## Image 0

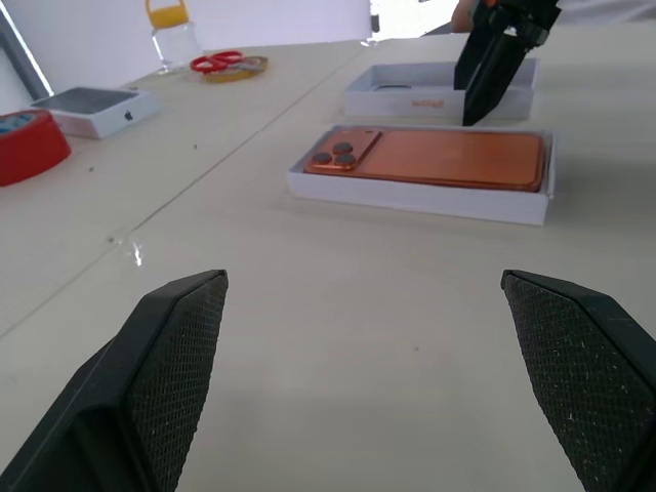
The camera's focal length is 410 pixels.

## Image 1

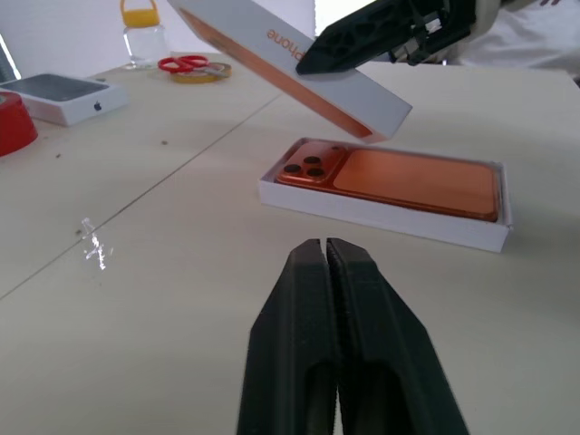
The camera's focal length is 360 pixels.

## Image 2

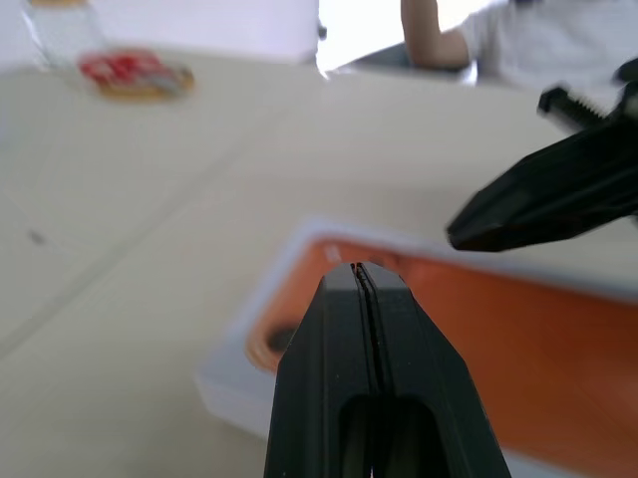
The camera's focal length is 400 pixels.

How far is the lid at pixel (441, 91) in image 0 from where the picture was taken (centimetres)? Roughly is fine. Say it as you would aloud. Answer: thirty-seven centimetres
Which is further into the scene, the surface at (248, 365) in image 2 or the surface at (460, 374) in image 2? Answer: the surface at (248, 365) in image 2
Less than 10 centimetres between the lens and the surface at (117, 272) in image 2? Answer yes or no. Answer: no
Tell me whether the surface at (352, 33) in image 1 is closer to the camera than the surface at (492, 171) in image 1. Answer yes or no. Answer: yes
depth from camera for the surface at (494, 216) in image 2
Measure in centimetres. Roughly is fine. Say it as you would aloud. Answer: fourteen centimetres
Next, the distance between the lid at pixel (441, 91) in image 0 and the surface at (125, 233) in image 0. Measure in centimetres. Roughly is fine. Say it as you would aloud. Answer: thirty centimetres
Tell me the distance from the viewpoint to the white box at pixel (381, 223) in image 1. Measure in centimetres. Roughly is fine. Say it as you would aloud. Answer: twenty-five centimetres
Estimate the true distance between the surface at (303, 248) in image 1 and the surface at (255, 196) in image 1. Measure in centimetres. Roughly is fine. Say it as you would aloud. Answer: twenty-one centimetres
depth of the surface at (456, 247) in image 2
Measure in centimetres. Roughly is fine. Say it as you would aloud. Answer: fifteen centimetres
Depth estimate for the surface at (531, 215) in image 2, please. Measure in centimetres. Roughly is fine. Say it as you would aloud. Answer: thirteen centimetres
